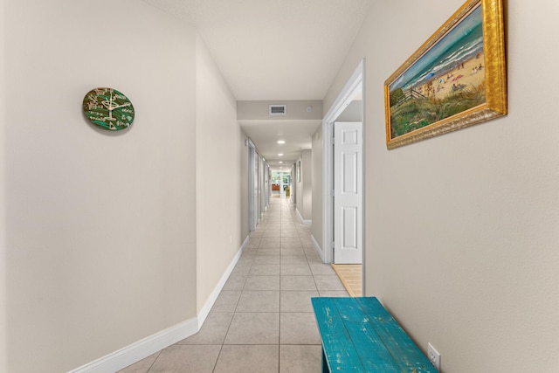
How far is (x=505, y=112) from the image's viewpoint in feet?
2.35

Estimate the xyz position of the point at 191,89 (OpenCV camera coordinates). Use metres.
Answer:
(-0.75, -0.83, 1.99)

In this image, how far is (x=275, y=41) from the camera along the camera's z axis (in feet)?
7.35

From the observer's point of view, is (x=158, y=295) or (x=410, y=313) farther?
(x=158, y=295)

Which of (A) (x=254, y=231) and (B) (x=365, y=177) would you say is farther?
(A) (x=254, y=231)

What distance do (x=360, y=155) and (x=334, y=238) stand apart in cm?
139

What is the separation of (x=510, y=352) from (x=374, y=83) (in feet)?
5.32

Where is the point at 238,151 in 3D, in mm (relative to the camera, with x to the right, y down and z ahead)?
(-724, -610, 4062)

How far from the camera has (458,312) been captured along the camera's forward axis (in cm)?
94

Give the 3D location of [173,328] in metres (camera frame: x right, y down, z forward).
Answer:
(-0.86, 1.14, 1.88)

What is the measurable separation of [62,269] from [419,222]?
2050 mm

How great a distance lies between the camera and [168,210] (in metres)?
1.85

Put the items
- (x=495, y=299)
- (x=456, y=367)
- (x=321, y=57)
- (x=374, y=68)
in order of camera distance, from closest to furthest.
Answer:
(x=495, y=299)
(x=456, y=367)
(x=374, y=68)
(x=321, y=57)

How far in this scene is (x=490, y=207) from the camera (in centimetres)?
79

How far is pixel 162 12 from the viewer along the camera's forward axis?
1816 millimetres

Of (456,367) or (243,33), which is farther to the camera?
(243,33)

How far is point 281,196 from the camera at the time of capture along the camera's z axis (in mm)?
20516

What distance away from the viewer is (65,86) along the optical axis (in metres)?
1.39

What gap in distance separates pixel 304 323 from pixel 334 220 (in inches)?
70.6

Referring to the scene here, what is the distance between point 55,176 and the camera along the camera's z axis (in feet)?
4.47

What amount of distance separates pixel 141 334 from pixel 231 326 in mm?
724

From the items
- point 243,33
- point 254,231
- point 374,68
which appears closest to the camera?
point 374,68
